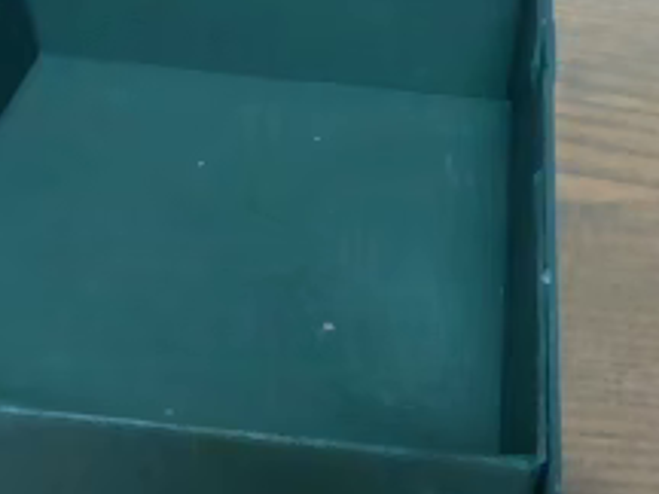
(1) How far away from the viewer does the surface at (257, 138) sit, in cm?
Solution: 34
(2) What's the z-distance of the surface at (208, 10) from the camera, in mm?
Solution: 342
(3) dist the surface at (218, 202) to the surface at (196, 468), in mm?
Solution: 150
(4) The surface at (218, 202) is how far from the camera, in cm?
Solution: 32
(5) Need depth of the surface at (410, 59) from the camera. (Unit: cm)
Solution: 34
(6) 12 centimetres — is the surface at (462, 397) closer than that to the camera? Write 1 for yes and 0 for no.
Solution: 0
